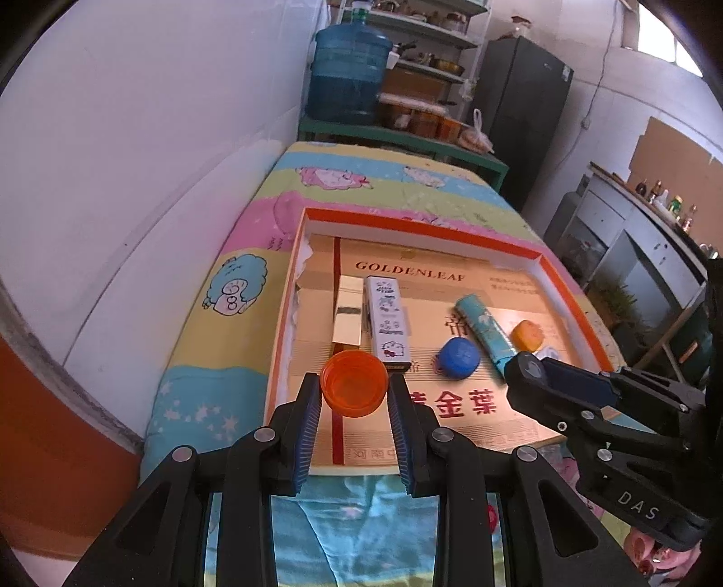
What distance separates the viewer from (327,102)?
76.8 centimetres

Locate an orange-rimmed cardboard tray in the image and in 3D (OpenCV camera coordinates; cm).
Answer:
(420, 229), at (6.7, -8.5, 28.1)

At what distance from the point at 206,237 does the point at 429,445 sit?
0.778 feet

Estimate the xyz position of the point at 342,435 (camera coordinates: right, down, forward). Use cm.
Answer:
(-0.8, 7.3, 14.9)

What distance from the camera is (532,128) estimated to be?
1443 mm

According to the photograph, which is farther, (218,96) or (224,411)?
(218,96)

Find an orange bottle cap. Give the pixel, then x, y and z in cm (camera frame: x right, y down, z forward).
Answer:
(354, 389), at (-0.1, 3.6, 12.3)

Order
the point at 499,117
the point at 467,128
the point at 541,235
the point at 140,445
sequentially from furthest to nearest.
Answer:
1. the point at 541,235
2. the point at 499,117
3. the point at 467,128
4. the point at 140,445

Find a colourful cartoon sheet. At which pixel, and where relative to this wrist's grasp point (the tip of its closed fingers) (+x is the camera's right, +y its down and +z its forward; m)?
(252,280), offset (-0.086, -0.059, 0.091)

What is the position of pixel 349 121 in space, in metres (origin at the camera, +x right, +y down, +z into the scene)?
(-0.024, -0.649, 0.807)

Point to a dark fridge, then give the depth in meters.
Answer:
(523, 113), 1.364 meters

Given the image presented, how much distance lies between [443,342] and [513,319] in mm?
91

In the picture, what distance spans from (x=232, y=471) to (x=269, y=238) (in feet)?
0.800

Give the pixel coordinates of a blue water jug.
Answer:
(345, 75)

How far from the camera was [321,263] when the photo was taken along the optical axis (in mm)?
250

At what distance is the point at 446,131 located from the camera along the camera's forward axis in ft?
2.895

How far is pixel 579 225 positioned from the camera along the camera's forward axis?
43.93 inches

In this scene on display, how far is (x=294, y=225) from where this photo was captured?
0.292 m

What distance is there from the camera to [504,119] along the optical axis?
1432 mm

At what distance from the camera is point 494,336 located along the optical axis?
20.5 cm

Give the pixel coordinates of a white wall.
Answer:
(135, 158)

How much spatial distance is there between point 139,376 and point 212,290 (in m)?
0.100

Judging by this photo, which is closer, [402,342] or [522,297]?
[402,342]
